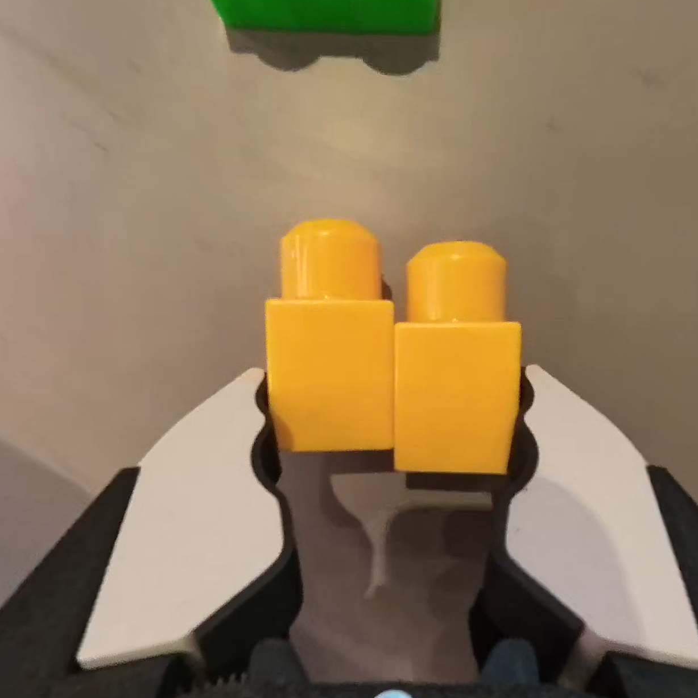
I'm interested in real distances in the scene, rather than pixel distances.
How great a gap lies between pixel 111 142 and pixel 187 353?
0.225 feet

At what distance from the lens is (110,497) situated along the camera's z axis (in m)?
0.084

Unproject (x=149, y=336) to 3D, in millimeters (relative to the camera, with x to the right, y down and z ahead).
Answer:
(-63, -2, 160)

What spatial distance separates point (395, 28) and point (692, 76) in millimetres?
92

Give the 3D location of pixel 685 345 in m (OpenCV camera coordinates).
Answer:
(0.111, 0.000, 0.139)

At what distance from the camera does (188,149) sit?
159 millimetres

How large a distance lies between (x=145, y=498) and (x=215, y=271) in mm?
89

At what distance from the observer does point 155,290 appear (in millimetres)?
160

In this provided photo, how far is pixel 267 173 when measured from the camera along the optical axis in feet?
0.512

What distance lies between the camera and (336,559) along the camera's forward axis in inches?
5.95

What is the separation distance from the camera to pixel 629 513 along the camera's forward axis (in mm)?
71

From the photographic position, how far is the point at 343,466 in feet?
0.497

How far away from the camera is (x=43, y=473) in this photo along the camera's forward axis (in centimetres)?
16.3

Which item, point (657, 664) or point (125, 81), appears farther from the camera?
point (125, 81)

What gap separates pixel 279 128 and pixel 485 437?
11.5 centimetres

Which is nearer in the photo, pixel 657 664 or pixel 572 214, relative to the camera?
pixel 657 664

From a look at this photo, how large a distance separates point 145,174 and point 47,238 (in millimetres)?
38

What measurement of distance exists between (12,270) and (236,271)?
7.2cm

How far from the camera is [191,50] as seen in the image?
0.159 meters

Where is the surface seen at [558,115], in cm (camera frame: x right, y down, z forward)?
(6.6, -7.1, 14.6)
